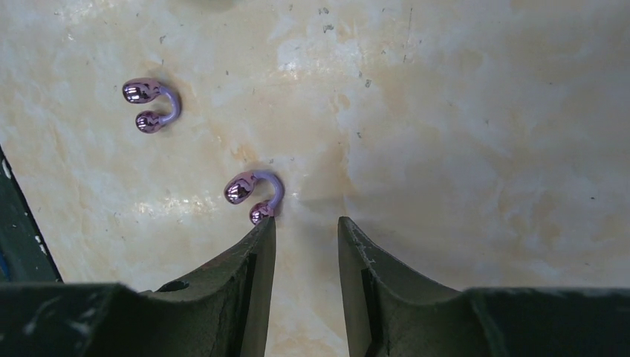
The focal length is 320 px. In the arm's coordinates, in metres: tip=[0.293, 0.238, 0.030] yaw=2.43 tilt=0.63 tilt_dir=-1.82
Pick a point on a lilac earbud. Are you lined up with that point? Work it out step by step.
Lilac earbud: pixel (143, 89)
Going straight down, the gripper lands at: (316, 212)
Gap right in the picture: about -0.089 m
Gap up in the picture: about 0.058 m
Picture right, in the arm's axes = (cos(yaw), sin(yaw)) = (cos(2.43), sin(2.43)) = (-0.757, 0.653)
Picture up, in the arm's axes = (-sin(yaw), cos(yaw)) = (-0.653, -0.757)
Move = gap right * picture right + gap up * picture up = -0.089 * (-0.757, 0.653) + 0.058 * (-0.653, -0.757) = (0.029, -0.102) m
Target = tip + move = (0.293, 0.238) + (0.029, -0.102) = (0.322, 0.136) m
Length of the move = sqrt(0.029^2 + (-0.102)^2) = 0.106 m
Lined up (within 0.02 m)? 0.106 >= 0.02, so no
